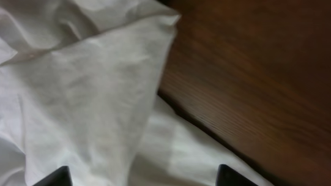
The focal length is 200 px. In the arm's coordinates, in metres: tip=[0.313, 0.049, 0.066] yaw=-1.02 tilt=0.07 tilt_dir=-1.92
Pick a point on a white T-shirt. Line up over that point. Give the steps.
White T-shirt: pixel (84, 105)
Going straight down, the gripper lands at: (140, 101)
Error right in the picture ≈ -0.043 m
Error up in the picture ≈ 0.001 m
Picture right, in the arm's axes = (cos(yaw), sin(yaw)) = (cos(-1.02), sin(-1.02)) = (0.523, -0.852)
Picture up, in the arm's axes = (-sin(yaw), cos(yaw)) = (0.852, 0.523)
Move = error right × picture right + error up × picture up = -0.043 × (0.523, -0.852) + 0.001 × (0.852, 0.523) = (-0.022, 0.037) m
New position = tip + move = (0.313, 0.049) + (-0.022, 0.037) = (0.291, 0.086) m
Length of the move = √((-0.022)² + 0.037²) = 0.043 m
Lined up to begin with (within 0.02 m)? 0.043 ≥ 0.02, so no
